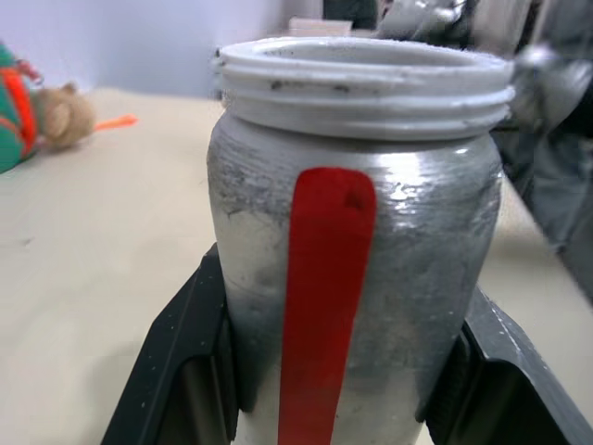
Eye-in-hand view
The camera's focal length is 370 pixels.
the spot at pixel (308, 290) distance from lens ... 5.3 centimeters
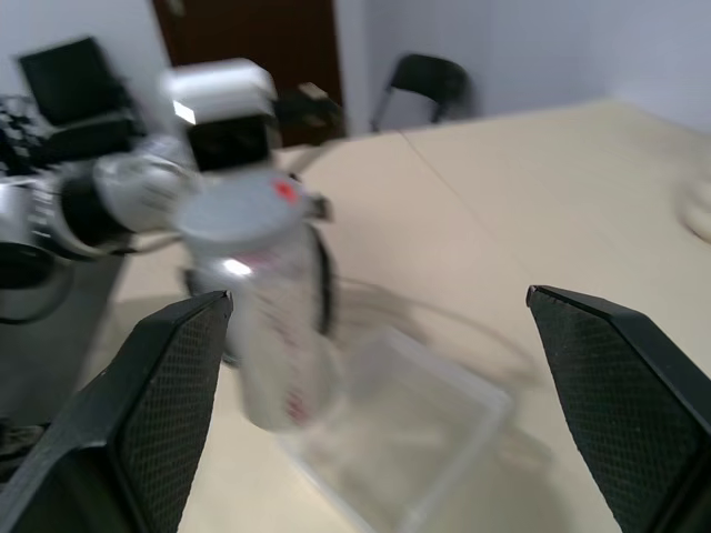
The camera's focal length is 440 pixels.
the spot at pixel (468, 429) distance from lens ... 28.4 centimeters
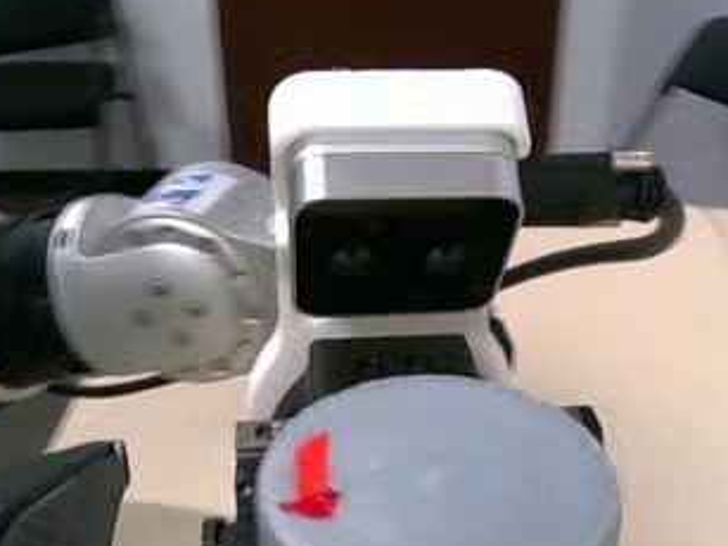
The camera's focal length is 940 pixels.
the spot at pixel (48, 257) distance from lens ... 27.5 centimeters
